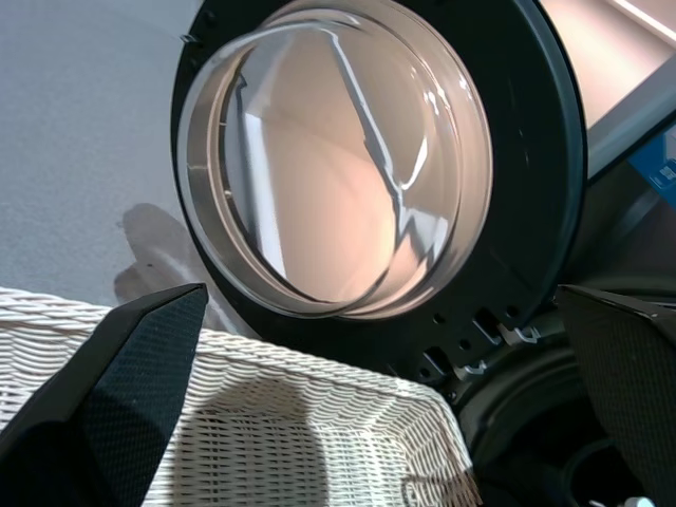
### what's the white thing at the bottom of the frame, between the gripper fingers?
a white woven basket

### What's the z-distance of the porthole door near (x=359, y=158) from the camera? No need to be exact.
approx. 330 mm

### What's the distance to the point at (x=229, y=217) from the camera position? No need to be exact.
approx. 429 mm

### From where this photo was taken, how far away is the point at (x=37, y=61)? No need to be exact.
approx. 820 mm

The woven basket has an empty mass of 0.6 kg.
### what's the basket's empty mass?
The basket's empty mass is 0.6 kg.

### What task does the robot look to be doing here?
It looks like loading or unloading laundry at a front-load machine.

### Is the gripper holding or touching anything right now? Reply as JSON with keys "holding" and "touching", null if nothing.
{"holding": null, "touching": null}

